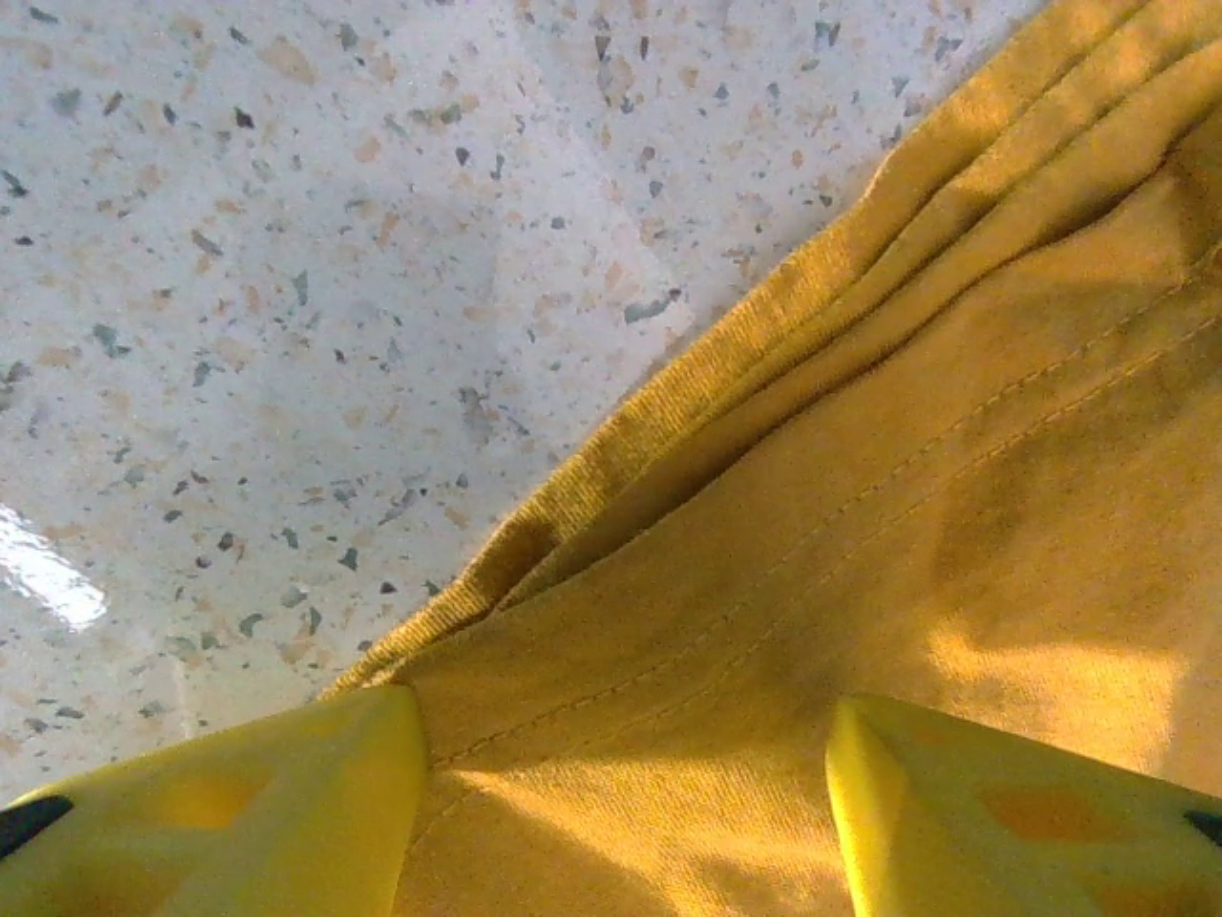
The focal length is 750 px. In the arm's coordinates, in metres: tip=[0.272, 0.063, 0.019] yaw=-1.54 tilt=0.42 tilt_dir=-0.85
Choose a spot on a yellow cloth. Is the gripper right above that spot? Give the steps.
Yellow cloth: at (927, 478)
Spot straight below the gripper: (612, 715)
Offset right in the picture ≈ 0.045 m
Offset up in the picture ≈ 0.028 m
Picture right, in the arm's axes = (cos(yaw), sin(yaw)) = (cos(-1.54), sin(-1.54)) = (0.031, -1.000)
Picture up, in the arm's axes = (-sin(yaw), cos(yaw)) = (1.000, 0.031)
Move = offset right × picture right + offset up × picture up = 0.045 × (0.031, -1.000) + 0.028 × (1.000, 0.031) = (0.029, -0.044) m
Target = tip + move = (0.272, 0.063) + (0.029, -0.044) = (0.301, 0.019) m
Distance to move = √(0.029² + (-0.044)²) = 0.053 m
Lined up (within 0.02 m)? 0.053 ≥ 0.02, so no
